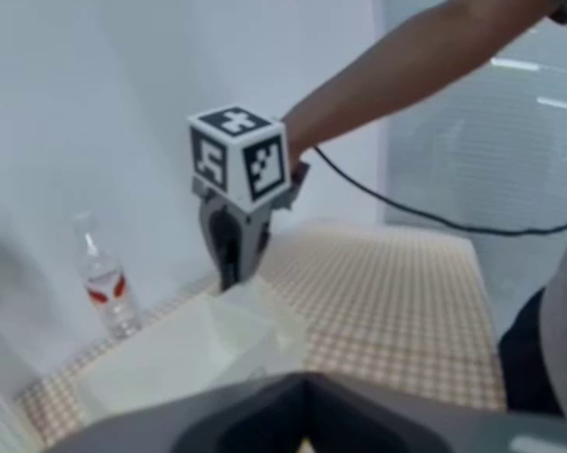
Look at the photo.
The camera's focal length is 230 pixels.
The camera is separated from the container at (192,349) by 27.4 cm.
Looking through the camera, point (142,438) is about 4.0 cm away.
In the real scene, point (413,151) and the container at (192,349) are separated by 80.4 cm, point to point.
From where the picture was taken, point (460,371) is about 22.4 cm away.
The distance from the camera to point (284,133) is 21.8 cm.
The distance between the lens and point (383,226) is 78.5 cm.
